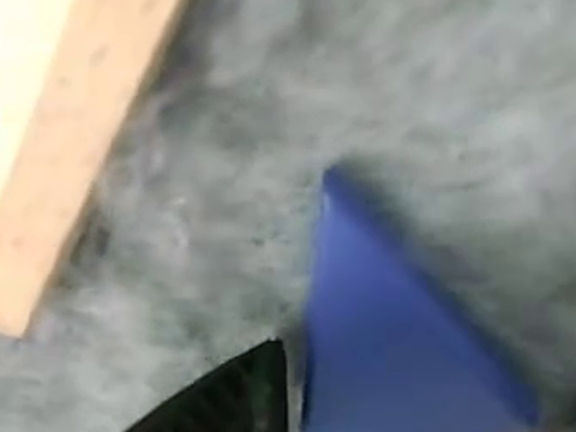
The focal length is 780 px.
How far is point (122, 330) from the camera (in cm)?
12.7
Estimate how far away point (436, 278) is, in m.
0.114
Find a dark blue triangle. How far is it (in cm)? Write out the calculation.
Position in the image: (391, 366)
Edges: (306, 355), (523, 375)
Apparent size = √((523 − 306)² + (375 − 355)²) = 218 px
True size ≈ 3.4 cm
Distance = focal length × true size ÷ apparent size = 780 × 3.4 ÷ 218 = 12.2 cm
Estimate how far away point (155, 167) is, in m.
0.110
